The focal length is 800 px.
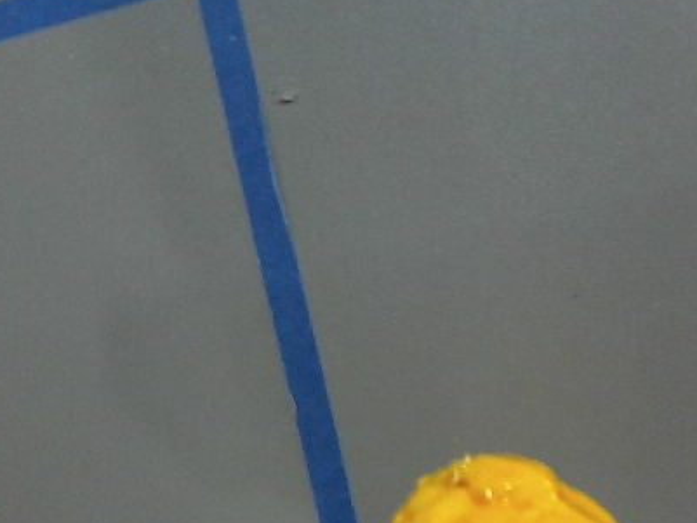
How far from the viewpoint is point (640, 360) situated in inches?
7.51

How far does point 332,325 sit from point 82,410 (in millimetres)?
74

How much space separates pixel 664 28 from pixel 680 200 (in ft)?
0.134

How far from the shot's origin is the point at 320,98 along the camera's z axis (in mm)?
204

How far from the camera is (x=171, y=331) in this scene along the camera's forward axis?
0.217 m

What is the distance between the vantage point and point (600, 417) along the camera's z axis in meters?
0.194

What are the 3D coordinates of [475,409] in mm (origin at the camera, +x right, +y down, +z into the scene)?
(32, 38, 201)

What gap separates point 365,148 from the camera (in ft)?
0.665

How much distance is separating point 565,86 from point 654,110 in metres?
0.022

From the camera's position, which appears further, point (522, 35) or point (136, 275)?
point (136, 275)

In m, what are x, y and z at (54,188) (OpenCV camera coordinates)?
(-0.077, -0.019, 0.222)

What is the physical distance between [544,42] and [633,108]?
0.027 meters

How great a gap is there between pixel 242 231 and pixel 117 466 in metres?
0.074

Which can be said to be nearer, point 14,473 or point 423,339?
point 423,339

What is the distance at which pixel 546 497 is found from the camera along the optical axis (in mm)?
130

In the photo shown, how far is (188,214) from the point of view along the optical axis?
214mm

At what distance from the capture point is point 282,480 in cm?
21.3

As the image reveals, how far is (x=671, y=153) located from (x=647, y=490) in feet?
0.273

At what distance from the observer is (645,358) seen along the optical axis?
0.191 metres

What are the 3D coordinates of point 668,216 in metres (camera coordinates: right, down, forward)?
(0.077, -0.011, 0.187)

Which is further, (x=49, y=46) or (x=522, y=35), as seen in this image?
(x=49, y=46)
